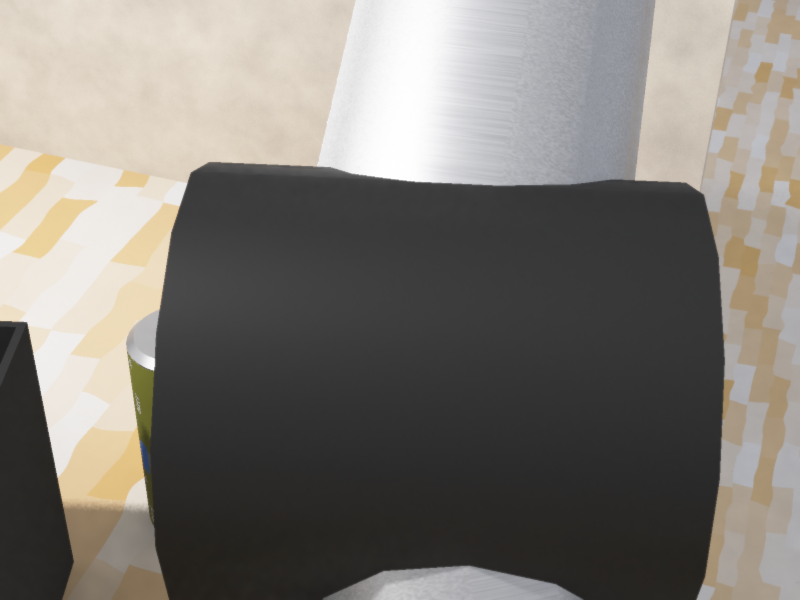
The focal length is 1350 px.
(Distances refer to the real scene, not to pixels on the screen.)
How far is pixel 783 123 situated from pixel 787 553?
43.58 inches

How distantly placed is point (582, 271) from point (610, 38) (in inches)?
2.43

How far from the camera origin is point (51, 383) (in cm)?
85.9

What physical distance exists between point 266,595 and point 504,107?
9.3 centimetres

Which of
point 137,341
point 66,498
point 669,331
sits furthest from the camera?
point 66,498

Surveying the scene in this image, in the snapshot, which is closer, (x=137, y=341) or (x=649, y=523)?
(x=649, y=523)

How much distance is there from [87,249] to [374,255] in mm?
791

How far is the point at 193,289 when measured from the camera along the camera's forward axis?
0.212 m

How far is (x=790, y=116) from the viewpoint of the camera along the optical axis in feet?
8.526

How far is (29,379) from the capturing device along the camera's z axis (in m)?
0.646

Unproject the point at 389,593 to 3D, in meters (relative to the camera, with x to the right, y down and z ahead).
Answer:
(-0.002, 0.047, 0.217)

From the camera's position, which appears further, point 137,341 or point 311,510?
point 137,341

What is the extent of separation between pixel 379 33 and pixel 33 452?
1.503ft

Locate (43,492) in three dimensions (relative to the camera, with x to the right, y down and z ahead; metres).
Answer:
(-0.179, 0.097, 0.678)

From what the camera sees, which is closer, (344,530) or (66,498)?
(344,530)

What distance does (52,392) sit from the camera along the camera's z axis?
2.796ft

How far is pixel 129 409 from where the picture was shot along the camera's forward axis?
841 mm

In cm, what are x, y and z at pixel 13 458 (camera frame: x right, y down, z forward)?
(-18.0, 7.4, 62.6)

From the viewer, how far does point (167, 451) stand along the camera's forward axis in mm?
208

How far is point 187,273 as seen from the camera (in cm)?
21.3

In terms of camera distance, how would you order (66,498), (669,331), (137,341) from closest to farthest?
(669,331), (137,341), (66,498)

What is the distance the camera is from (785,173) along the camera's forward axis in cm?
243.7

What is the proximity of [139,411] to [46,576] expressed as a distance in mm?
96
